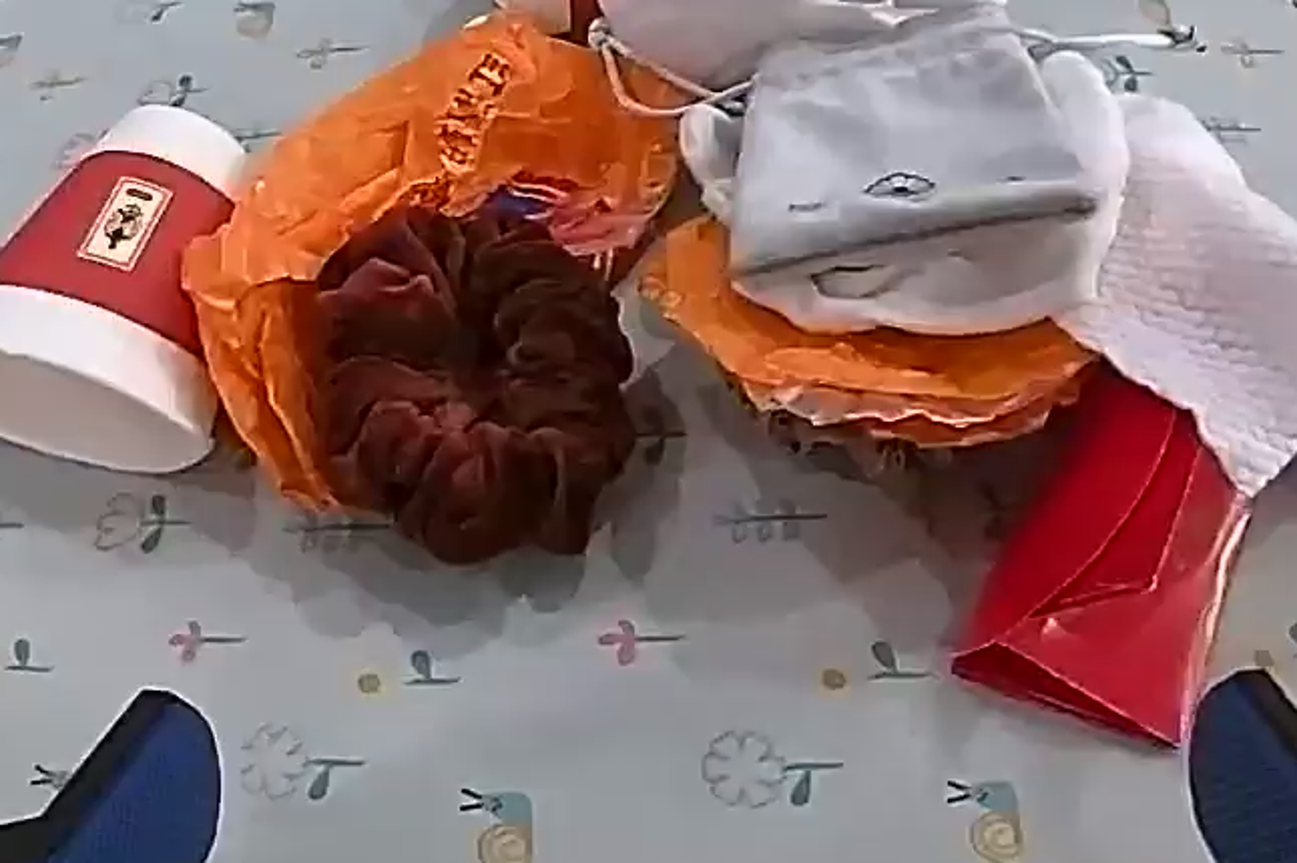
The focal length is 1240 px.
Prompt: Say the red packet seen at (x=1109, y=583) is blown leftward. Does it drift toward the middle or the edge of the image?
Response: The middle

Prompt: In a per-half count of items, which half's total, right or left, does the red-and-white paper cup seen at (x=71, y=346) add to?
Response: Left

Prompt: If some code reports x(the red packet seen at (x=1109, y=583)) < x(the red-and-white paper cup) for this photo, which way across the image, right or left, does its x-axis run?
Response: Left

